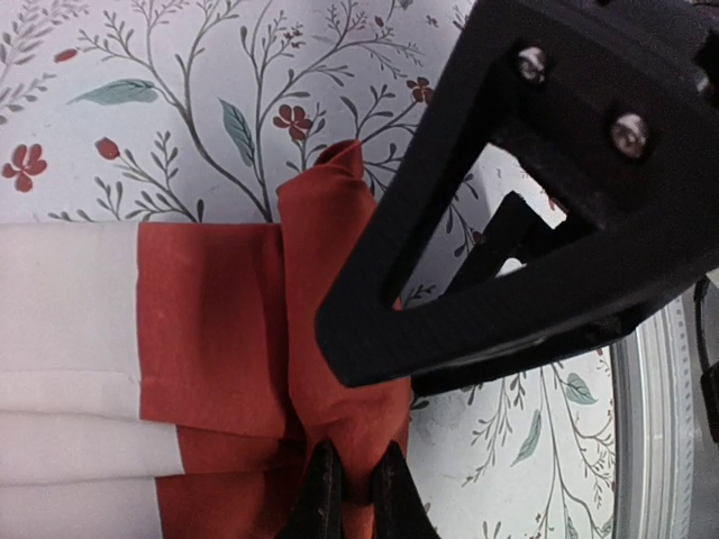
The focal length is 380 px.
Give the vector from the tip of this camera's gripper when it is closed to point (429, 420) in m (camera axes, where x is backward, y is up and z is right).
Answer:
(-0.032, -0.003, 0.025)

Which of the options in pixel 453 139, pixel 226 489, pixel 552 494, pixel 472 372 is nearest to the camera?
pixel 453 139

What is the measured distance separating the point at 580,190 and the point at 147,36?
0.502 ft

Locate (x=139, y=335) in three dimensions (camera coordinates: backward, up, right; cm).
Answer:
(-8.3, -1.8, -5.3)

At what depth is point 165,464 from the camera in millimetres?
79

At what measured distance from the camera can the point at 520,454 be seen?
13.9 cm

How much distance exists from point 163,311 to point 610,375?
0.225m

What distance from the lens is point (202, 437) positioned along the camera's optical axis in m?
0.084

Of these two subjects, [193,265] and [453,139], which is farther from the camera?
[193,265]

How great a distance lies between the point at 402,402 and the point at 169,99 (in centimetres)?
12.1

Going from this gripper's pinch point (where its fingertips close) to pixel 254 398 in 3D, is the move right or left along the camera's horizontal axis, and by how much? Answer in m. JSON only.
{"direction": "left", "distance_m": 0.026}

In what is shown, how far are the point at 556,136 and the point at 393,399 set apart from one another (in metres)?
0.068

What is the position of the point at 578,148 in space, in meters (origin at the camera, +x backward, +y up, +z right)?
(-0.061, 0.021, 0.041)

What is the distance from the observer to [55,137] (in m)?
0.093

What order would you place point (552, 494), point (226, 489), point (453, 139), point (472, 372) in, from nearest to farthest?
point (453, 139) → point (226, 489) → point (472, 372) → point (552, 494)

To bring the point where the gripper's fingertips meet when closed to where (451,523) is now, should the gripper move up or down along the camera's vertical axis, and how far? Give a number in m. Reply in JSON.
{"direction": "down", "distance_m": 0.045}

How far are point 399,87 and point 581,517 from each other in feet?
0.783

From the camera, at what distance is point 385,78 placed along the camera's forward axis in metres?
0.162

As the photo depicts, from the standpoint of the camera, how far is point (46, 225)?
0.282ft

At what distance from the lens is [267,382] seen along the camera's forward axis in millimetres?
92

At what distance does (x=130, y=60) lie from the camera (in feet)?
0.362

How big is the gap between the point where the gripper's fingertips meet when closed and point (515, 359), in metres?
0.054

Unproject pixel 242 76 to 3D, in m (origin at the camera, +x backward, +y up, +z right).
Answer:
(-0.129, 0.071, -0.043)

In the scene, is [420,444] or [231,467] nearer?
[231,467]

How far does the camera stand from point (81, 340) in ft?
0.258

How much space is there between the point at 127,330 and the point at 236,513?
5.6cm

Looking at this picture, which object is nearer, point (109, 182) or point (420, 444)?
point (109, 182)
